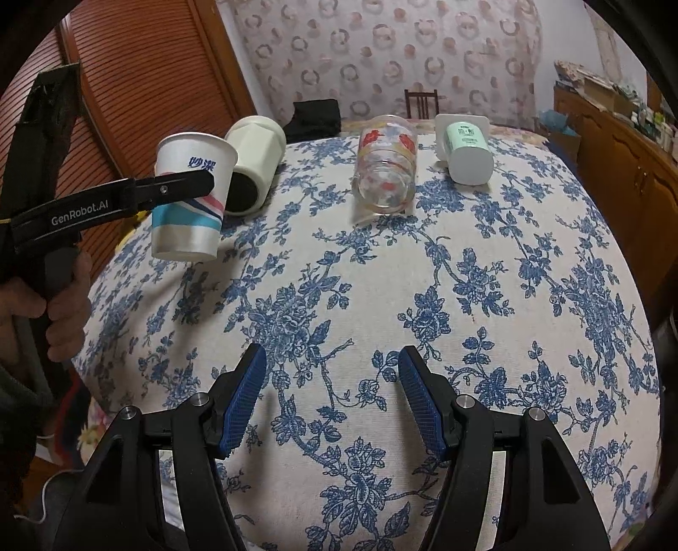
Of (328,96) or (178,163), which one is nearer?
(178,163)

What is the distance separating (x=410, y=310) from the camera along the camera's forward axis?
15.2 centimetres

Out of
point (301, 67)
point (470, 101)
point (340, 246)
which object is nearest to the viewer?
point (340, 246)

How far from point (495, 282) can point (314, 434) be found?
0.143m

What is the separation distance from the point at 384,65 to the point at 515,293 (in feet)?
6.601

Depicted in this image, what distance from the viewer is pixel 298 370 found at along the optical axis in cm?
14.4

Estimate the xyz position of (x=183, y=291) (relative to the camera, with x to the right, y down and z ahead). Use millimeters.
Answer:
(-140, 10, 218)

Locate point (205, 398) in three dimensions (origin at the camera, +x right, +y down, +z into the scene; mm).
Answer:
(-42, 39, 74)

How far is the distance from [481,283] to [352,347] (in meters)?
0.093

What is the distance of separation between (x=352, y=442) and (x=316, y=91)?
88.23 inches

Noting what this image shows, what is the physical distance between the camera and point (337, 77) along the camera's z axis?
1548mm

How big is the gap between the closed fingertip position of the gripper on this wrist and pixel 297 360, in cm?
3.1

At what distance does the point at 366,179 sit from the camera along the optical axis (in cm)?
19.8

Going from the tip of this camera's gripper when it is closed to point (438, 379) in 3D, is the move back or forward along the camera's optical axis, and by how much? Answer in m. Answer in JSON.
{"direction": "back", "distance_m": 0.041}

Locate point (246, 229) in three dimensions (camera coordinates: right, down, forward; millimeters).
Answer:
(-89, -54, 258)

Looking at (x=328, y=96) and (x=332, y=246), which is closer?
(x=332, y=246)

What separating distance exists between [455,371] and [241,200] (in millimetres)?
251

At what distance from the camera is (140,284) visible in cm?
25.0

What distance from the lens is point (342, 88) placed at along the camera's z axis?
1.613 m

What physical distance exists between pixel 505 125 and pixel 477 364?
2.129 meters

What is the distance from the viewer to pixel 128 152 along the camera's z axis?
631 millimetres

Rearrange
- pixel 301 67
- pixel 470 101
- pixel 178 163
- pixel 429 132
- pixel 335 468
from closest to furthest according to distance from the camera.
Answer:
pixel 335 468
pixel 178 163
pixel 429 132
pixel 470 101
pixel 301 67

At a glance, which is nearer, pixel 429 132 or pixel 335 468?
pixel 335 468

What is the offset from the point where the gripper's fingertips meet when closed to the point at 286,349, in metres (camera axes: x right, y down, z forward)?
(-0.029, 0.005, 0.026)

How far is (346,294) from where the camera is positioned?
0.566 feet

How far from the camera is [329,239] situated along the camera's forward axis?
21.3 centimetres

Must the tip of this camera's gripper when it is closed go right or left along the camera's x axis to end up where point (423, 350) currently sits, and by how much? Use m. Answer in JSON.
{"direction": "right", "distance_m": 0.049}
